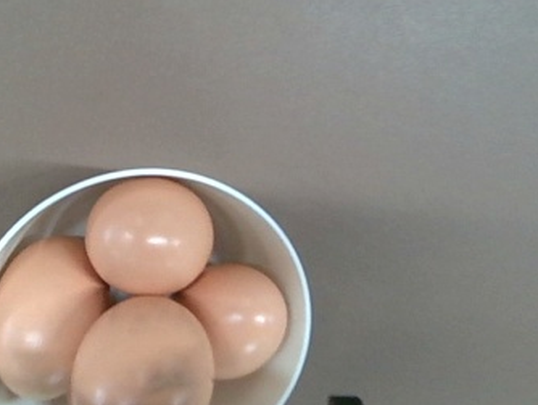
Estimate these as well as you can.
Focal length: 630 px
the brown egg @ (148, 226) width across: 4.3 centimeters
distance from camera to the brown egg @ (148, 226): 20.2 centimeters
